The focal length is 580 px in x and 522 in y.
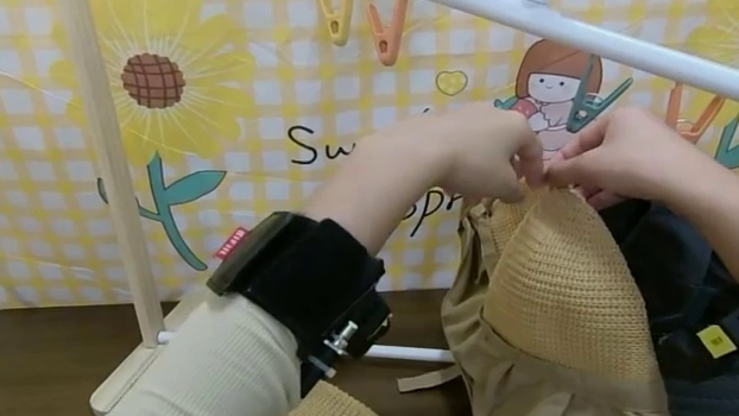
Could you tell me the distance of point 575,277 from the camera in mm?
361

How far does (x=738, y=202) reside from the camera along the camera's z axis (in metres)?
0.283

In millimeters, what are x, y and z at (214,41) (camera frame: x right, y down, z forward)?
(-142, -170, 527)

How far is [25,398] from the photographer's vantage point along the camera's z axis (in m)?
0.568

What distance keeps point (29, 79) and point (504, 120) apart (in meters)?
0.450

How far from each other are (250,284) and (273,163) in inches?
14.81

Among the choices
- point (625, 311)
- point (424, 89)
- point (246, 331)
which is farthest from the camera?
point (424, 89)

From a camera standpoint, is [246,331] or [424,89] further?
[424,89]

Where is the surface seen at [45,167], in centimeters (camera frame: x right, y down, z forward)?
(-33.0, -4.5, 57.9)

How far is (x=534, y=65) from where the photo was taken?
61.5cm

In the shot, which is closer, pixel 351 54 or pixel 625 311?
pixel 625 311

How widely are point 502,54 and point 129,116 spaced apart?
1.231ft

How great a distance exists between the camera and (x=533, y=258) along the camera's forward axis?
38.4cm

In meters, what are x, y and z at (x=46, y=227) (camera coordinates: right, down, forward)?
(-0.359, 0.023, 0.632)

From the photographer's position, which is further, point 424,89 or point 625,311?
point 424,89

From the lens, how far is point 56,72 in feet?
1.740

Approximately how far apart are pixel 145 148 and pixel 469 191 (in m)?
0.380

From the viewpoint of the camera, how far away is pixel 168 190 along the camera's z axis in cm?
61.1

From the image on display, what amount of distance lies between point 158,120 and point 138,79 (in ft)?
0.156

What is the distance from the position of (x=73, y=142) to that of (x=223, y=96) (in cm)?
15.9

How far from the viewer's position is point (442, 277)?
729mm

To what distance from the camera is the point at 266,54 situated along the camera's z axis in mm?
540

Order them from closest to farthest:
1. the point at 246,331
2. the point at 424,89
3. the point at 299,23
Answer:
the point at 246,331, the point at 299,23, the point at 424,89
